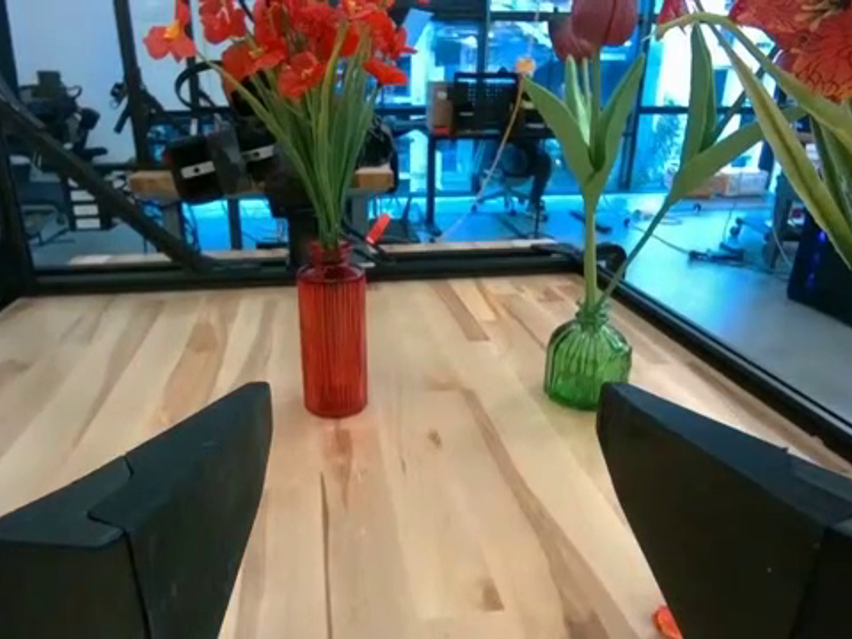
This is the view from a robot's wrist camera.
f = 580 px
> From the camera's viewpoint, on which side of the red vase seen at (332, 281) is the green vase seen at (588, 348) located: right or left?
Right
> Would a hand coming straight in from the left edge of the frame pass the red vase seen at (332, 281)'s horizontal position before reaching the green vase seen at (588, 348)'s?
Yes
